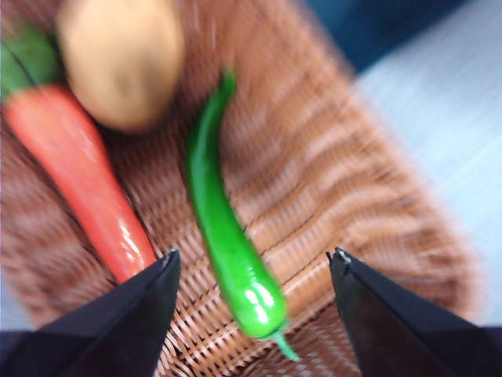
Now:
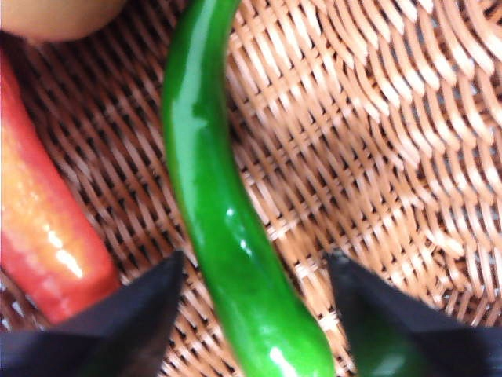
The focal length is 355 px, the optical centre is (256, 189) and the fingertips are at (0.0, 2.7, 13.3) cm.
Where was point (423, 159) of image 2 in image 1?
[332, 186]
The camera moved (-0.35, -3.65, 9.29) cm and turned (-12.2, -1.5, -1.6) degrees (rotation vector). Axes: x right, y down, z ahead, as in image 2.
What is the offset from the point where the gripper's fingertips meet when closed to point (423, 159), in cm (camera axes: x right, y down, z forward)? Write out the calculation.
Same point in image 1: (332, 186)
Lens distortion: small
Corrected for the turn = (332, 186) rotated by (12.2, 1.5, 1.6) degrees = (345, 111)
Parallax in x = 345 − 423 = -78 px
Pixels from centre = 345 − 256 = 89 px
Depth = (focal length × move right − pixels from centre × move ahead) ÷ parallax = (355 × (-0.35) − 89 × 9.29) ÷ (-78) = (-124.25 − 826.81) ÷ (-78) = -951.06 ÷ (-78) = 12.2 cm
Right of the camera = (x − centre x) × depth ÷ focal length = (423 − 256) × 12.2 ÷ 355 = 5.7 cm
Down from the camera = (y − centre y) × depth ÷ focal length = (159 − 189) × 12.2 ÷ 355 = -1.0 cm
From the fingertips = (right, down, depth) − fingertips = (5.7, -1.0, 12.2) − (0.0, 2.7, 13.3) = (5.7, -3.7, -1.1) cm
Is that point where the fingertips would close? no
